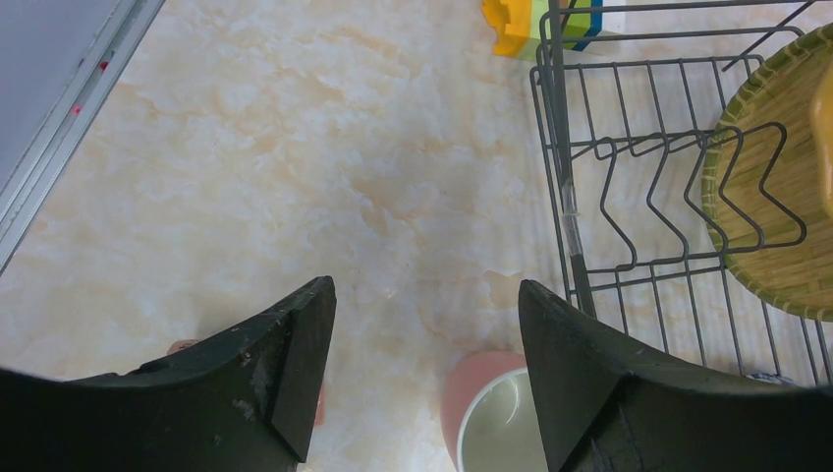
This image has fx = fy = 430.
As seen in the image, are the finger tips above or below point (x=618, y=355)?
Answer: above
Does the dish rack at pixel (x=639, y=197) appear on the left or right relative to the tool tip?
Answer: right
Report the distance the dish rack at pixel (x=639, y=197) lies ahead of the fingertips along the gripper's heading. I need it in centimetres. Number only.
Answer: 16.6
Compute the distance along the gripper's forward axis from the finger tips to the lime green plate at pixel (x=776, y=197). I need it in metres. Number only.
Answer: 0.122
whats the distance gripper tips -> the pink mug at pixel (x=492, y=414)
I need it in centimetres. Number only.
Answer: 20.3
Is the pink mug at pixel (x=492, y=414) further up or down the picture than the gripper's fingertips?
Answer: down
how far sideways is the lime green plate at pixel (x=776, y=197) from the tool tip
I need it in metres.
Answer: right 0.238
